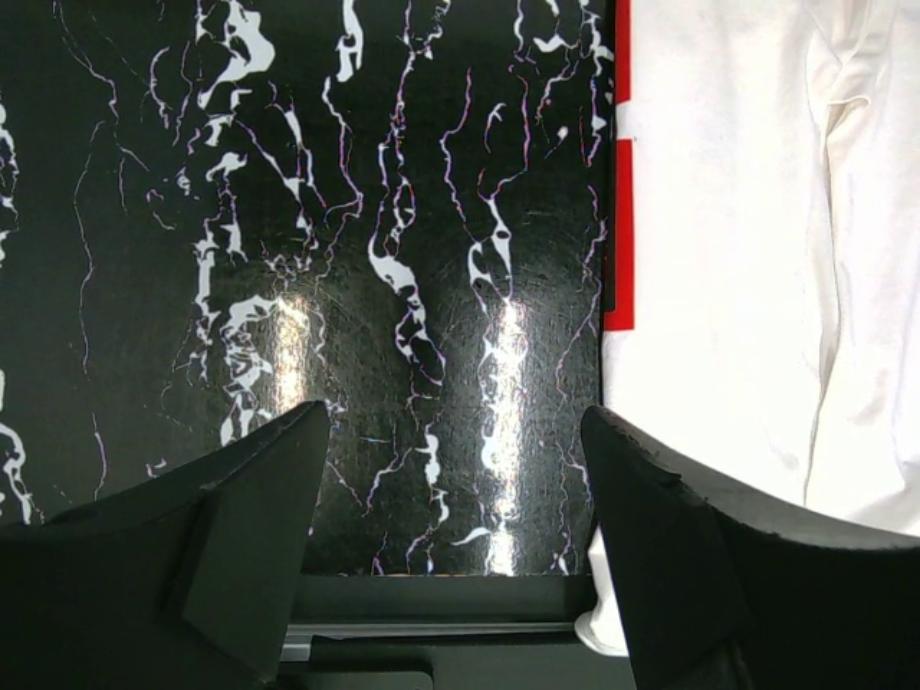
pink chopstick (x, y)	Can't see any pink chopstick
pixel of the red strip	620,216
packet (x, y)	Packet not found
